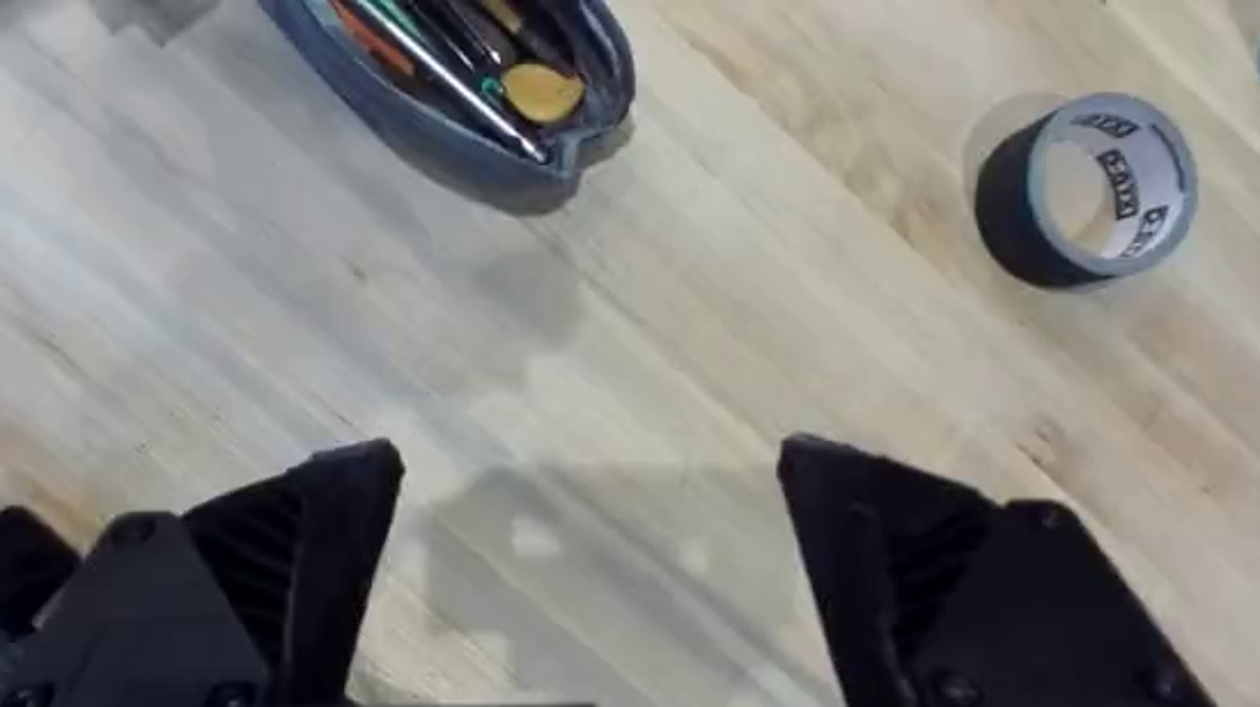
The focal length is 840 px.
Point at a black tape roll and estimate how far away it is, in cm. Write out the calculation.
Position in the image: (1116, 127)
Edge pixels: (1058, 111), (1113, 277)
Span in the image = √((1113 - 1058)² + (277 - 111)²) = 175 px
True span ≈ 8.8 cm
Distance from the camera = focal length × true span / span in the image = 840 × 8.8 / 175 = 42.2 cm
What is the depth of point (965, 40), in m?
0.470
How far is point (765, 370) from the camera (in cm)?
45.6
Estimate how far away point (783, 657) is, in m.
0.454
